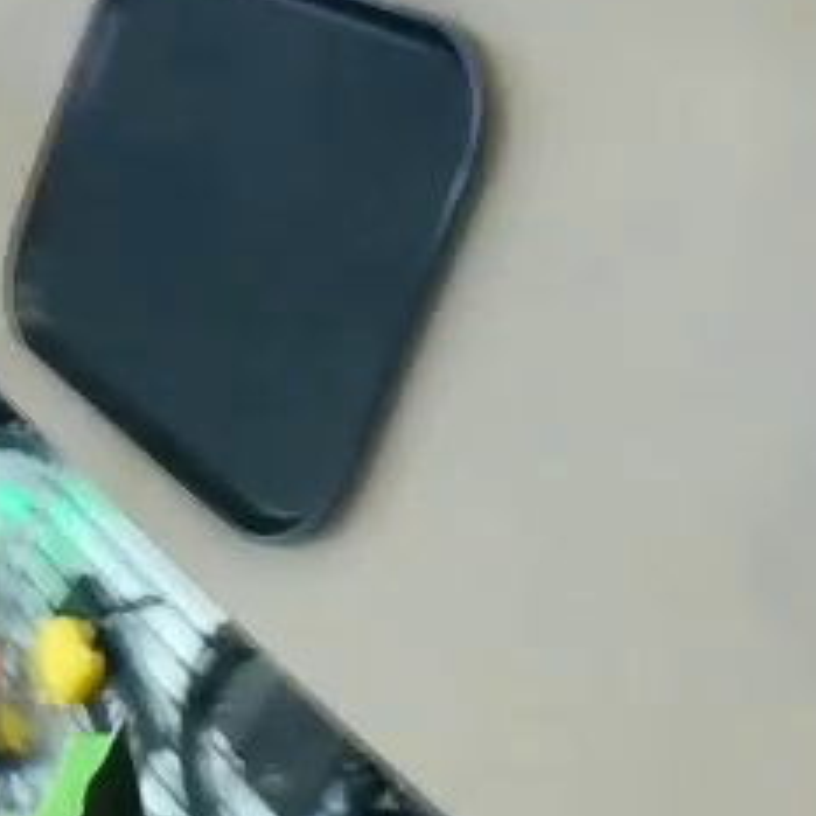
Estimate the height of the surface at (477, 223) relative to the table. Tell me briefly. It's 0.0 cm up.
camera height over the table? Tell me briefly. The camera is at 41.8 cm.
